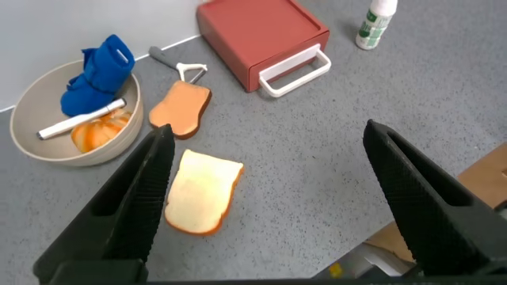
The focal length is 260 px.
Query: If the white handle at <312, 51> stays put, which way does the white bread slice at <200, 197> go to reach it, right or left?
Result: right
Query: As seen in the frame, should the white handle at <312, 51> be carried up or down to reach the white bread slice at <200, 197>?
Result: down
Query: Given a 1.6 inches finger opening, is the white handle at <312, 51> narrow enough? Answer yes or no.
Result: no
